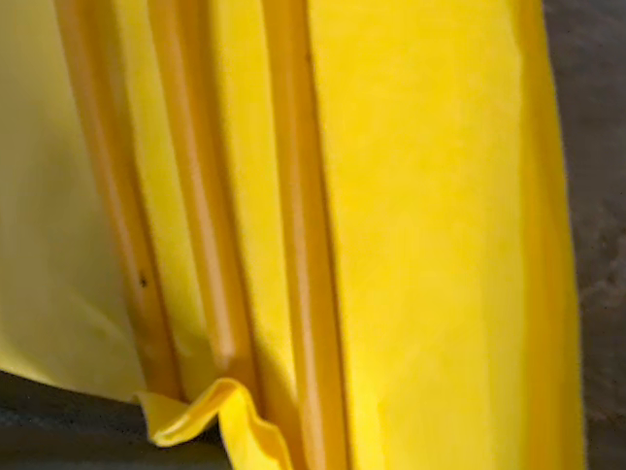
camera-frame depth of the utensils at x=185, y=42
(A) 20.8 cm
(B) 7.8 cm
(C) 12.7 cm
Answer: (C) 12.7 cm
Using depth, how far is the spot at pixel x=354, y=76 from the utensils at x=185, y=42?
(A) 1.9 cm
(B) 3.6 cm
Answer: (B) 3.6 cm
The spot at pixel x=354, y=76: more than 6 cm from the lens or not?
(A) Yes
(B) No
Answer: (A) Yes
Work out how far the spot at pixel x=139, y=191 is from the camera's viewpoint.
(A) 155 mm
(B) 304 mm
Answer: (A) 155 mm
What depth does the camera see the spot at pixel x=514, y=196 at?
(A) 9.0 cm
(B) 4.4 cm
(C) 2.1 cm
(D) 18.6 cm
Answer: (A) 9.0 cm
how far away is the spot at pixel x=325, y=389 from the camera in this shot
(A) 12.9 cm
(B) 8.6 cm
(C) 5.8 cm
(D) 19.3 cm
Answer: (A) 12.9 cm
